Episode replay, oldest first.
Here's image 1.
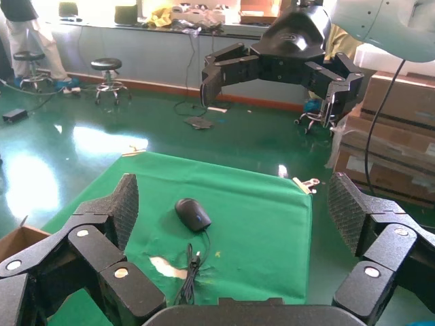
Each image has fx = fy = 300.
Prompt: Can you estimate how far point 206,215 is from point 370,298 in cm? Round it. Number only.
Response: 67

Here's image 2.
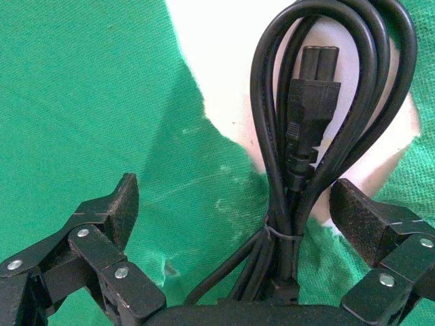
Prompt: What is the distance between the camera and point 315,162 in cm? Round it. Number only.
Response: 13

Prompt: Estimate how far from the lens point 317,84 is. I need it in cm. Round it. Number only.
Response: 11

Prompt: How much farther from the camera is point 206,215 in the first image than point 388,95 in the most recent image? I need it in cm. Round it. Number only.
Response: 61

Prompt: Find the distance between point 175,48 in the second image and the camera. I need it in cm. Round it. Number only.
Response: 14

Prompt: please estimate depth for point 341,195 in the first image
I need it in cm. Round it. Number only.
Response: 14

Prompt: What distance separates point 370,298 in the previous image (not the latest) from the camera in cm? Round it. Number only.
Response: 7

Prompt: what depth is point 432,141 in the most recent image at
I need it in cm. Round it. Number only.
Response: 13

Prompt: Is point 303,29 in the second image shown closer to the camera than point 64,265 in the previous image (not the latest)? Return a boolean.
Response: False

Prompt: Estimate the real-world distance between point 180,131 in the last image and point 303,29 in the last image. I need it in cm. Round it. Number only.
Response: 7

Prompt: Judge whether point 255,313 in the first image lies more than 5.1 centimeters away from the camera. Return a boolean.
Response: True

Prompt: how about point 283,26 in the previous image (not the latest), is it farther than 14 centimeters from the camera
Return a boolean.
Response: True

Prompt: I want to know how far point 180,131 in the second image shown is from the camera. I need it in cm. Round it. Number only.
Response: 15

